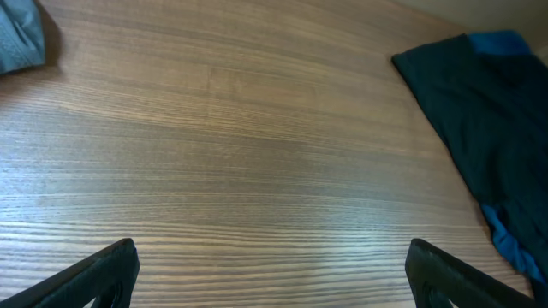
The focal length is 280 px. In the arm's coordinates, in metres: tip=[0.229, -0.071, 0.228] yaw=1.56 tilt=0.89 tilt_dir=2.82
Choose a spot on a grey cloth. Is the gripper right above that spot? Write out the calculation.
Grey cloth: pixel (21, 34)
Spot straight below the gripper: (196, 260)
Error right in the picture ≈ -0.200 m
Error up in the picture ≈ 0.211 m
Picture right, in the arm's axes = (cos(yaw), sin(yaw)) = (cos(1.56), sin(1.56)) = (0.011, 1.000)
Picture up, in the arm's axes = (-sin(yaw), cos(yaw)) = (-1.000, 0.011)
Move = error right × picture right + error up × picture up = -0.200 × (0.011, 1.000) + 0.211 × (-1.000, 0.011) = (-0.213, -0.198) m
New position = tip + move = (0.229, -0.071) + (-0.213, -0.198) = (0.016, -0.269) m
Length of the move = √((-0.213)² + (-0.198)²) = 0.291 m
Lined up (within 0.02 m)? 0.291 ≥ 0.02, so no
